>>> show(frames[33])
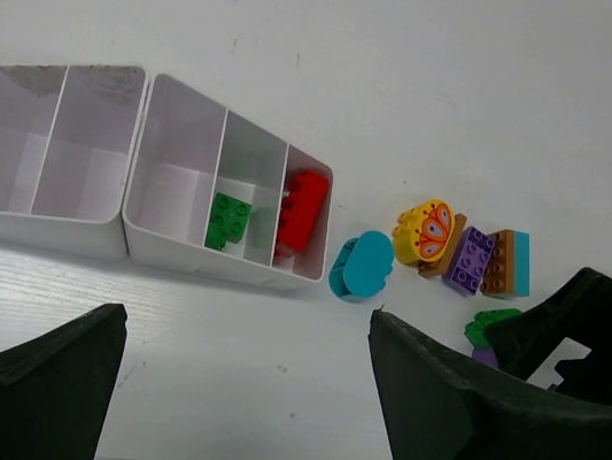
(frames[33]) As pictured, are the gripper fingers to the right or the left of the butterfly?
Left
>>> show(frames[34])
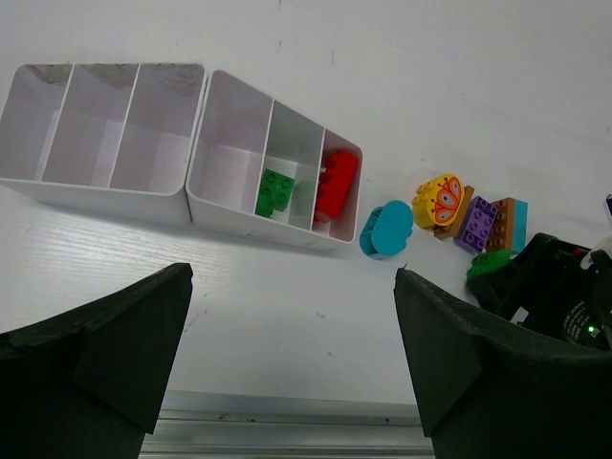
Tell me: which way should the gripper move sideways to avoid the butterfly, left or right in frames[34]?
Left
